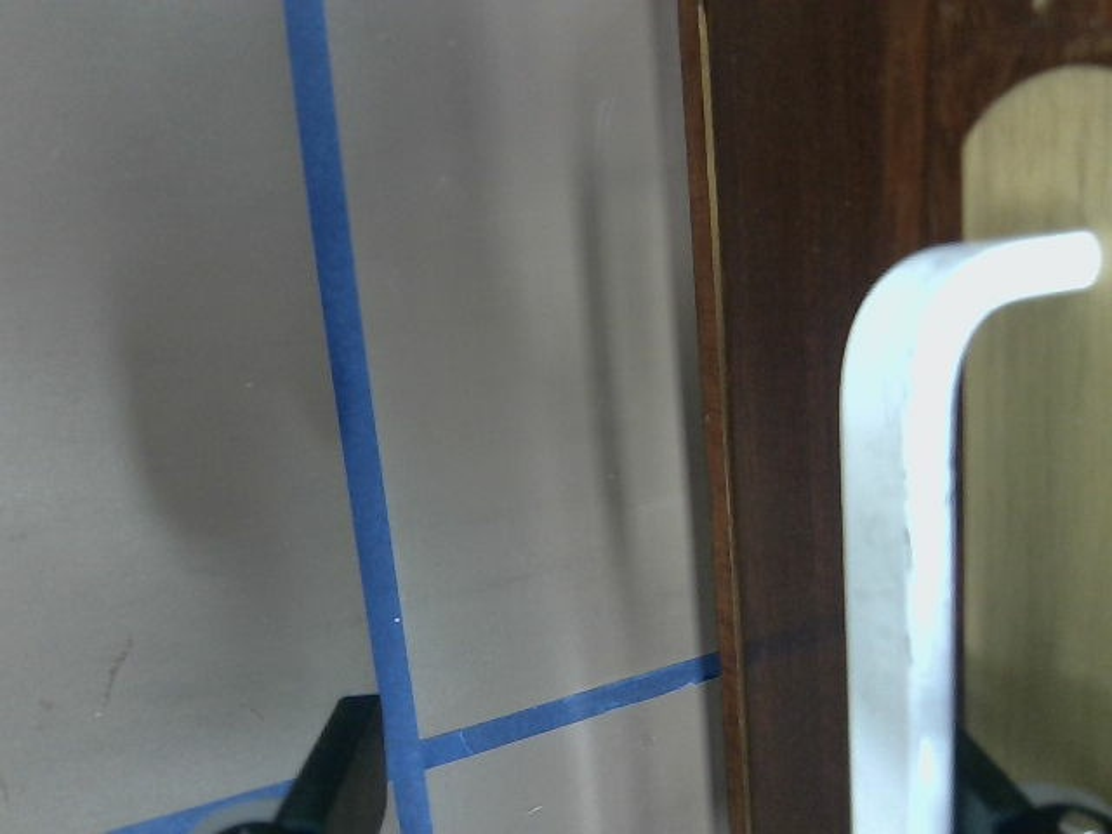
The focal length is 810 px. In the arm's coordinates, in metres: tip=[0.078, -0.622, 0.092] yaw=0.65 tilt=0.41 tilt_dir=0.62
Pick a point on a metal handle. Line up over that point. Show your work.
Metal handle: at (904, 523)
Spot straight below the gripper: (479, 574)
Error right in the picture ≈ 0.027 m
Error up in the picture ≈ 0.044 m
Picture right, in the arm's axes = (cos(yaw), sin(yaw)) = (cos(0.65), sin(0.65)) = (0.796, 0.605)
Picture up, in the arm's axes = (-sin(yaw), cos(yaw)) = (-0.605, 0.796)
Move = error right × picture right + error up × picture up = 0.027 × (0.796, 0.605) + 0.044 × (-0.605, 0.796) = (-0.005, 0.051) m
Target = tip + move = (0.078, -0.622) + (-0.005, 0.051) = (0.073, -0.571) m
Distance to move = √((-0.005)² + 0.051²) = 0.051 m
Lined up before moving (within 0.02 m)? 0.051 ≥ 0.02, so no
